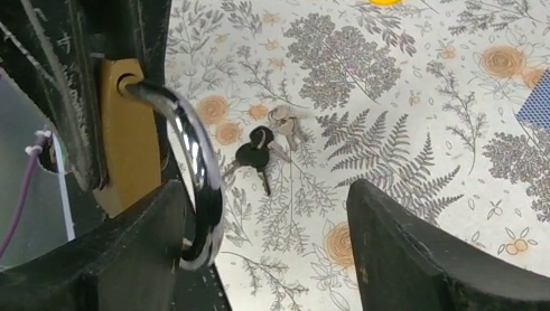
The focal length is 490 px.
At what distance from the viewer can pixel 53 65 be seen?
0.529 ft

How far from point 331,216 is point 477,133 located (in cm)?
15.3

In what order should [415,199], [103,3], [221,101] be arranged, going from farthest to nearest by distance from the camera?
[221,101], [415,199], [103,3]

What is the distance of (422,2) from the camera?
536 mm

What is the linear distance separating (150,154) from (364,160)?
0.30 meters

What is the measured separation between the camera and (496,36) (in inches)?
19.25

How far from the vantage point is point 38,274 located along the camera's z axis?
77 millimetres

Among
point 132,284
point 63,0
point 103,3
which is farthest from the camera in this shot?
point 103,3

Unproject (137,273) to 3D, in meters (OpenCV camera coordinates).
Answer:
(-0.028, 0.024, 0.098)

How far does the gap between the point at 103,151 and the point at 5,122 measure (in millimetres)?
518

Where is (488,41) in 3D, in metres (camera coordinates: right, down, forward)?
(0.217, -0.116, 0.488)

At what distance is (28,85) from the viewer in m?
0.19

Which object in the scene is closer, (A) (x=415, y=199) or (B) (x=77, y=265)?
(B) (x=77, y=265)

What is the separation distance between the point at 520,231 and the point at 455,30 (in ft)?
0.73

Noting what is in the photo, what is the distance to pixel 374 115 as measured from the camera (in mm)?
478

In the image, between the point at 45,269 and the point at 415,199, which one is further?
the point at 415,199

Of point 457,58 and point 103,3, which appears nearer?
point 103,3

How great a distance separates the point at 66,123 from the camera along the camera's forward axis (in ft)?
0.57

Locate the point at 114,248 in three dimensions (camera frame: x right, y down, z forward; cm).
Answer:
(-3.0, 1.7, 9.0)

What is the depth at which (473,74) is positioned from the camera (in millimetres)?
474

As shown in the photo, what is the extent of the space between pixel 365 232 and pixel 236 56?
468 mm

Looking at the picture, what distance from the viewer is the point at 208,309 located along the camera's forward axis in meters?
0.42

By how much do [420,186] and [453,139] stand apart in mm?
56
